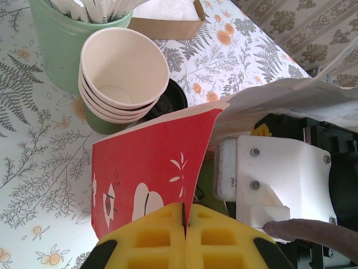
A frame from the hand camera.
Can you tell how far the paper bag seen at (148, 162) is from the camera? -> about 12.5 cm
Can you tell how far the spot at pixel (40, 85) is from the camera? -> about 32.2 cm
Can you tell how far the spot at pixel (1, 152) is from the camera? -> about 28.0 cm
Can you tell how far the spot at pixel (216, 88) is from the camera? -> about 47.3 cm
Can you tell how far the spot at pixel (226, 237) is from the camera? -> about 7.1 cm
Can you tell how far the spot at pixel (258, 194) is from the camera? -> about 12.9 cm
